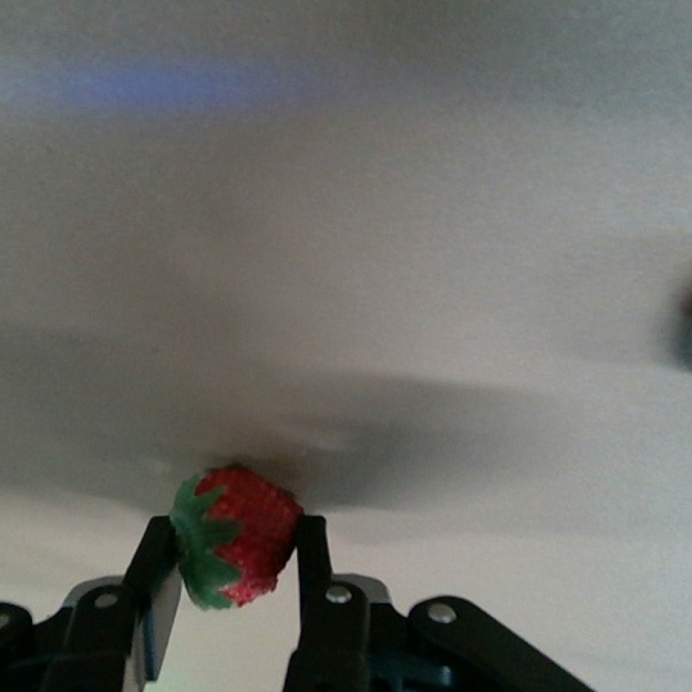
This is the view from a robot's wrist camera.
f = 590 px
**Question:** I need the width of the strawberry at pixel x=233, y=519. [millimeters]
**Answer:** I'd estimate 29 mm.

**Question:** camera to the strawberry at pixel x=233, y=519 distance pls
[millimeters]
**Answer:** Looks like 139 mm.

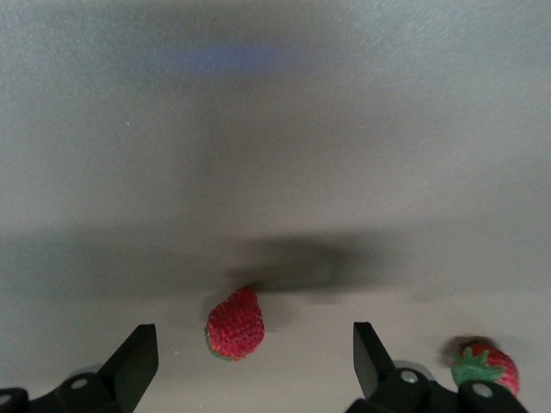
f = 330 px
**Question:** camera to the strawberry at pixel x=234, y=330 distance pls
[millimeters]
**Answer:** Looks like 171 mm.

